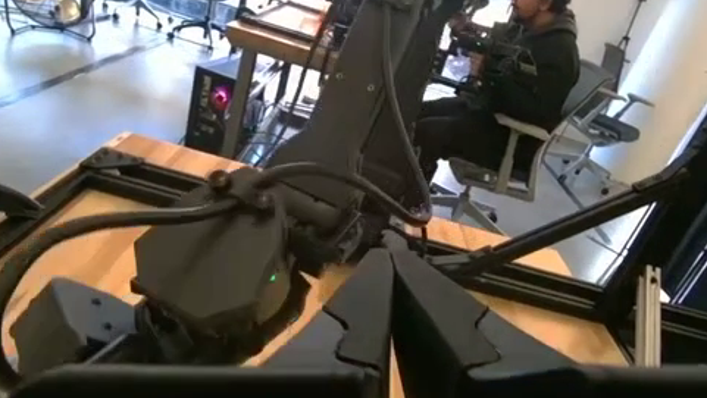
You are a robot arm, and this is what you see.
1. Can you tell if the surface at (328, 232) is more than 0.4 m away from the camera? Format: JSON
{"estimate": false}
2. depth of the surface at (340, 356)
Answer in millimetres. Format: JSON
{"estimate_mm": 61}
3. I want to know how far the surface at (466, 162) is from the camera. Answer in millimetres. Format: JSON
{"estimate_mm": 2413}
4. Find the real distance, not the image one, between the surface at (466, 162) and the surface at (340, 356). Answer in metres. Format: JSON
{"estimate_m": 2.430}
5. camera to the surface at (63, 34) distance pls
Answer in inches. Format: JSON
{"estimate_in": 150.1}
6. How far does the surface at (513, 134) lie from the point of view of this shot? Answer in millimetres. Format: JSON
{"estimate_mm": 2295}
